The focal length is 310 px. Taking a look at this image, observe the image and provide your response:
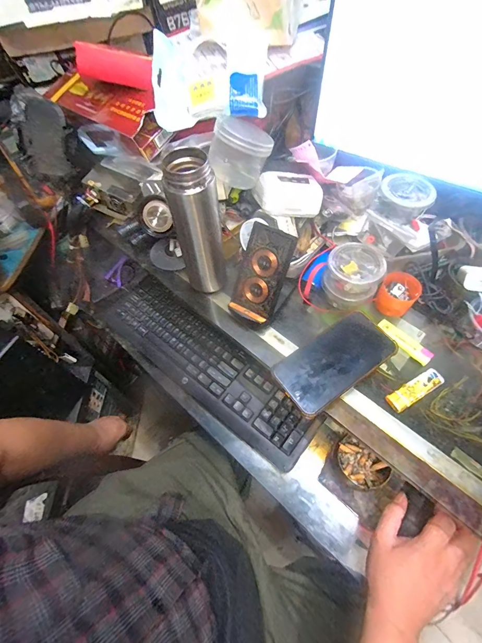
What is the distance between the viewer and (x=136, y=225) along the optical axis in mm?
575

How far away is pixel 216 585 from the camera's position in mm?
436

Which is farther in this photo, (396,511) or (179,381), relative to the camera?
(179,381)

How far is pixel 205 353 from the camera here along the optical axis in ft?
1.90

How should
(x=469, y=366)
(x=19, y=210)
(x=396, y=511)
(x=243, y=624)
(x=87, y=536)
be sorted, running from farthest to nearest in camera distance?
(x=19, y=210) → (x=469, y=366) → (x=243, y=624) → (x=396, y=511) → (x=87, y=536)

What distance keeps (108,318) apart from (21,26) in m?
0.50

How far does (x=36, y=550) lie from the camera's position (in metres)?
0.28

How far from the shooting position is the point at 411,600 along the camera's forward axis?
1.173 feet

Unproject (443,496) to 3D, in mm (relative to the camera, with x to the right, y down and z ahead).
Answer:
(232, 200, 358)

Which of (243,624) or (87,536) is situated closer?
(87,536)

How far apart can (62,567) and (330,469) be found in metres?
0.36

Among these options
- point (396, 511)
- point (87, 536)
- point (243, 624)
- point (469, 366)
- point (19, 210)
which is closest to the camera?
point (87, 536)

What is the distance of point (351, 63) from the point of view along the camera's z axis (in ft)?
1.52

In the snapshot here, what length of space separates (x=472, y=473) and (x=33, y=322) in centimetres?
77.7

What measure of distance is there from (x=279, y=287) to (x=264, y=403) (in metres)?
0.20

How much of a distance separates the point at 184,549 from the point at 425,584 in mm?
311

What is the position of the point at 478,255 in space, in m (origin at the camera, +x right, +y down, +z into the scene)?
(0.360, -0.100, 0.474)

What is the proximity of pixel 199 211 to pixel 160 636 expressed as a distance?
458 mm

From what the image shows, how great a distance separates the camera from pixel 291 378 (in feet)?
1.30

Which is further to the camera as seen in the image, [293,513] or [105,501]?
[105,501]

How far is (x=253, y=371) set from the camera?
556 mm

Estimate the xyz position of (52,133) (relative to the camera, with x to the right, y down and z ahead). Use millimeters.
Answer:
(-310, -309, 513)

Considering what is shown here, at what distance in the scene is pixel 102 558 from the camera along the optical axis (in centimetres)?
33.7
